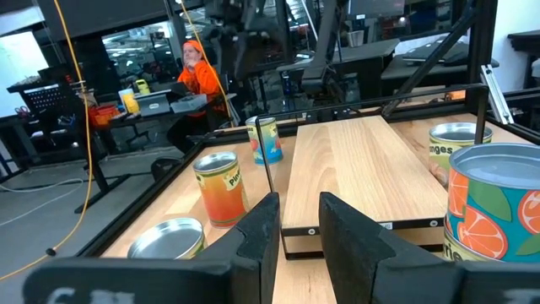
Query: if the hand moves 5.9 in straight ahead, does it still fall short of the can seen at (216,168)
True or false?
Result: True
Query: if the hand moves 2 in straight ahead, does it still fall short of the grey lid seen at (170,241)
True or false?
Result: True
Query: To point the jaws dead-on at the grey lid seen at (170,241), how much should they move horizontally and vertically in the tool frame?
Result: Left by 10.8 cm, down by 11.0 cm
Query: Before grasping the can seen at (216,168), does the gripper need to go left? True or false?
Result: True
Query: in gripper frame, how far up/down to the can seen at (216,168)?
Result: Down by 10.0 cm
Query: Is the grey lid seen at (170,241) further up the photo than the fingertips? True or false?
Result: False
